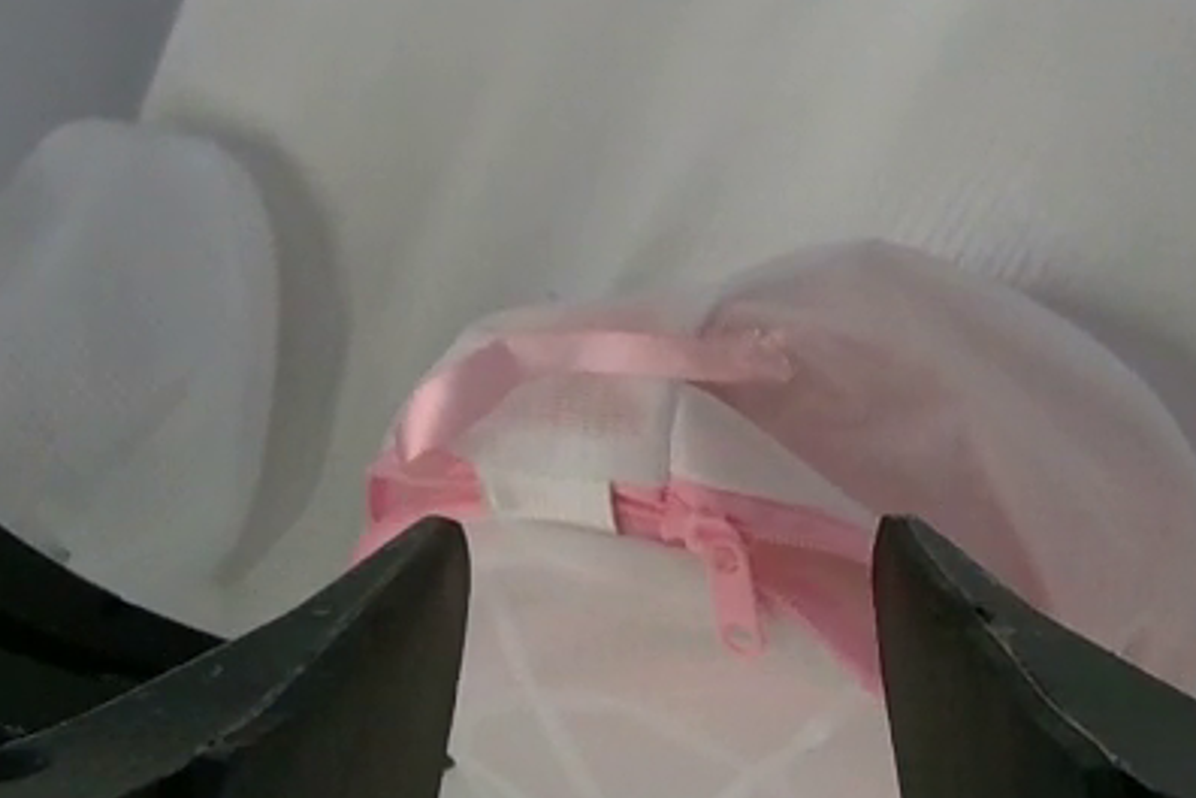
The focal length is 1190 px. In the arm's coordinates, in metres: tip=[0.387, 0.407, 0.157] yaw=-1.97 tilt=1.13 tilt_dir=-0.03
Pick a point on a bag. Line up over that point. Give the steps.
Bag: at (668, 470)
Spot straight below the gripper: (828, 537)
Error right in the image ≈ -0.020 m
Error up in the image ≈ 0.010 m
Image right, in the arm's axes = (cos(yaw), sin(yaw)) = (cos(-1.97), sin(-1.97)) = (-0.389, -0.921)
Image up, in the arm's axes = (-sin(yaw), cos(yaw)) = (0.921, -0.389)
Move = error right · image right + error up · image up = -0.020 · (-0.389, -0.921) + 0.010 · (0.921, -0.389) = (0.017, 0.015) m
Target = tip + move = (0.387, 0.407) + (0.017, 0.015) = (0.404, 0.422) m
Distance to move = √(0.017² + 0.015²) = 0.023 m
Lined up to begin with (within 0.02 m)? 0.023 ≥ 0.02, so no
